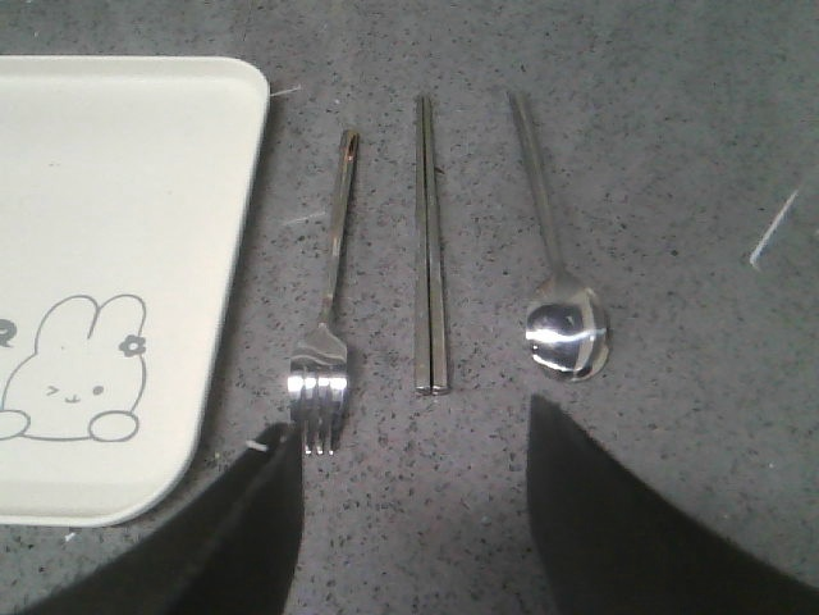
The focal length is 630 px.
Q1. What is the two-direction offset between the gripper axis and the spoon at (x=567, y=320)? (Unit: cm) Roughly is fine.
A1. right 7 and down 4

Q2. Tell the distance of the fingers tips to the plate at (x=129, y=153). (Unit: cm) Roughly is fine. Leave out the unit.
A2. 30

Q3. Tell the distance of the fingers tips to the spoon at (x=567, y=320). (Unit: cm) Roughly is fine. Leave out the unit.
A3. 18

